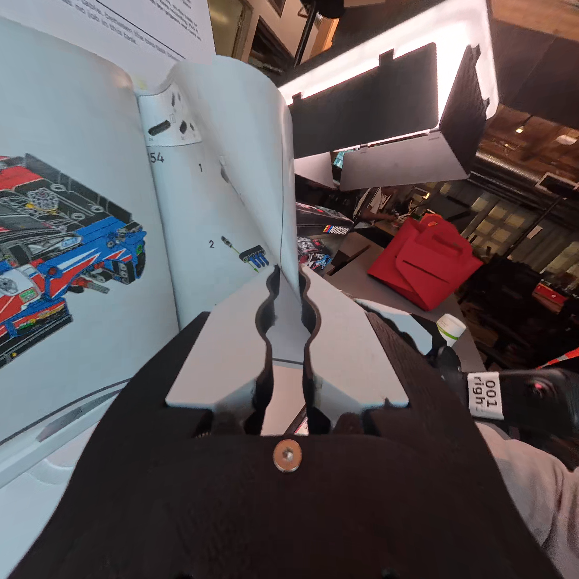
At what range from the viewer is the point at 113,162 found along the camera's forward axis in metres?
0.141

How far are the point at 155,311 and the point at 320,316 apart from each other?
0.145m

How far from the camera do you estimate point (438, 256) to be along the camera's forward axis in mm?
904

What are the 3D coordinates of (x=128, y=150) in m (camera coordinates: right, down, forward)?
(-0.099, -0.085, 0.148)

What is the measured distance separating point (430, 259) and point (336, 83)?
0.795 m

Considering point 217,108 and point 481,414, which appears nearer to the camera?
point 217,108

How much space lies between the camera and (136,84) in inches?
6.52

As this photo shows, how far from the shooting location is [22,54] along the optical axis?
0.341 feet

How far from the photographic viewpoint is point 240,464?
0.159 ft

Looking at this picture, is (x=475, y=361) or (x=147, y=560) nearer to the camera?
(x=147, y=560)

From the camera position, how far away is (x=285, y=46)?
4259mm

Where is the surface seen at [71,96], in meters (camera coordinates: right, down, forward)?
(-0.107, -0.095, 0.119)

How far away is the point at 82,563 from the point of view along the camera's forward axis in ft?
0.123

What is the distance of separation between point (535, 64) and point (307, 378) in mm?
4284

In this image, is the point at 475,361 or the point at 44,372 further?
the point at 475,361

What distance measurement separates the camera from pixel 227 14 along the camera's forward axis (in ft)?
11.605
